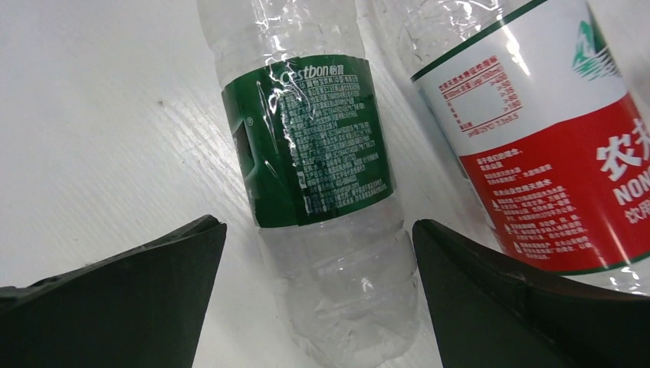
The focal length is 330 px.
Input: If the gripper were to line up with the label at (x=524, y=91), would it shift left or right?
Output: right
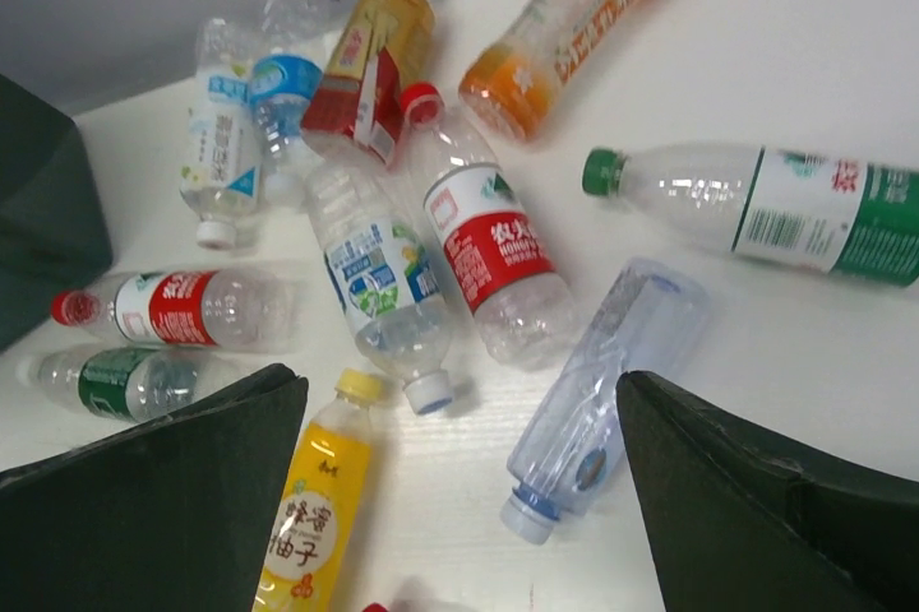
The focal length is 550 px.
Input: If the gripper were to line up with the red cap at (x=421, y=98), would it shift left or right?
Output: left
